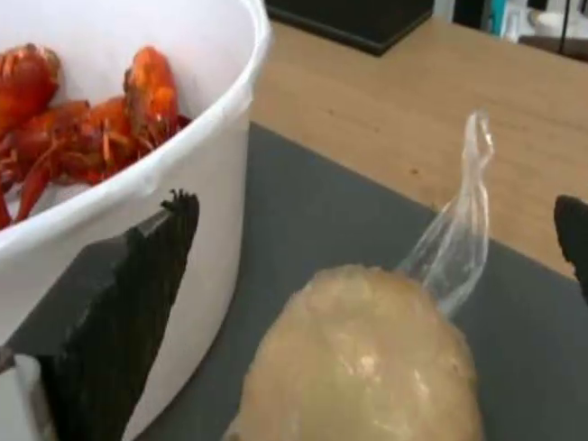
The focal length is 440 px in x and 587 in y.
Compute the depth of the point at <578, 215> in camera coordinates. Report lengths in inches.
Approximately 4.3 in

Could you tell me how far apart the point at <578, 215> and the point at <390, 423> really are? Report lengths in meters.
Approximately 0.064 m

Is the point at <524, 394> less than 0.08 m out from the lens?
No

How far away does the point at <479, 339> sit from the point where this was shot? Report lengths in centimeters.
Approximately 18.5 cm

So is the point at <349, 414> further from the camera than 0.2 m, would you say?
No

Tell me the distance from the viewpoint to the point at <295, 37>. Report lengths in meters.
Approximately 0.419 m

